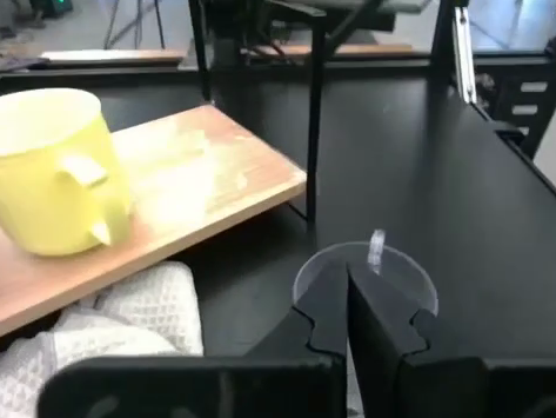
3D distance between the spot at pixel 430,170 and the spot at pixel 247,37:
405 millimeters.
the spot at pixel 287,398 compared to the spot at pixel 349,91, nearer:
The spot at pixel 287,398.
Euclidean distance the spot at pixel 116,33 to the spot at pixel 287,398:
4118 millimeters.
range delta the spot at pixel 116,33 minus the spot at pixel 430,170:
3126 millimeters.
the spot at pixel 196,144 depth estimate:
404 millimeters.
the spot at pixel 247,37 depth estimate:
652 millimeters.
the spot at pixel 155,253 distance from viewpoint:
291 millimeters.
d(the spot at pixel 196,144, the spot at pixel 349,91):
306 millimeters.
